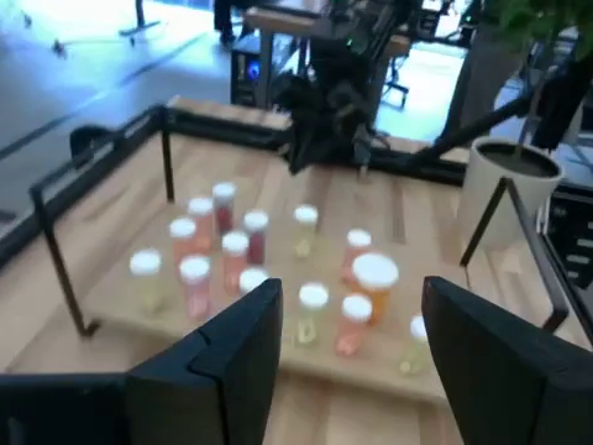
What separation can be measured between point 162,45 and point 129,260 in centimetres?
359.6

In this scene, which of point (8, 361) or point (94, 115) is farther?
point (94, 115)

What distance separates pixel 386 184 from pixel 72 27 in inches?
149.97

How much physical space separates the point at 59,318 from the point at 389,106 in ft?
10.15

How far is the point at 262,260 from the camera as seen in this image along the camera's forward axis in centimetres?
46.2

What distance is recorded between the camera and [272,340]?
9.0 centimetres

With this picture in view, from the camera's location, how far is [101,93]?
264.5cm

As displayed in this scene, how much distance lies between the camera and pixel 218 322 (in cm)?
7.8

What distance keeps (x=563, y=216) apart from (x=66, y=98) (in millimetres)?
2726

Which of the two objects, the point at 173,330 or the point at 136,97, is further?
the point at 136,97

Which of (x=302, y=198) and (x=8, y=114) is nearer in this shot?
(x=302, y=198)

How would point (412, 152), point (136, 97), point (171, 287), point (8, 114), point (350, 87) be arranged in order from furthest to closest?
point (136, 97) > point (8, 114) > point (412, 152) > point (350, 87) > point (171, 287)

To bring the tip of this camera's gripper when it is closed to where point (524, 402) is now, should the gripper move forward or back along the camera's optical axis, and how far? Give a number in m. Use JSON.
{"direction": "back", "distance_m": 0.048}

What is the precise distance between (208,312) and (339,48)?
1.261 feet

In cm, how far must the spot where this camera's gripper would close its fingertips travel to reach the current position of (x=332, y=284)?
34.5

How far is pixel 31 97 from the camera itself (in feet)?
8.12

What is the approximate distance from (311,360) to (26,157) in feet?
7.02

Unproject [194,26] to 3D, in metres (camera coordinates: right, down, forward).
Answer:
(-1.019, -1.968, 4.072)

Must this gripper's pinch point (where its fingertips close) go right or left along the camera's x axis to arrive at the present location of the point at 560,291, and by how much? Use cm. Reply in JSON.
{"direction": "right", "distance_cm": 17.8}

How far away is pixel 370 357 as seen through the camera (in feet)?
1.23

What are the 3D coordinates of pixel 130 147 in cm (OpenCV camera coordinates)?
(-28.5, -12.8, 70.2)

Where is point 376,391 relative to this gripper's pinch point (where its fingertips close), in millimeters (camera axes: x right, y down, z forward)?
(66, 151, 290)

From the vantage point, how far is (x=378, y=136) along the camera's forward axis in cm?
83.6

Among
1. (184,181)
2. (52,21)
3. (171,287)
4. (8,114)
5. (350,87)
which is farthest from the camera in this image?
(52,21)

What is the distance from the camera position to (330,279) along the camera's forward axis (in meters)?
0.45

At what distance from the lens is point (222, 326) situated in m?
0.08

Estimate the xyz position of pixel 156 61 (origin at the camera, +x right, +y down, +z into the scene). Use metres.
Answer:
(-1.103, -1.273, 3.212)
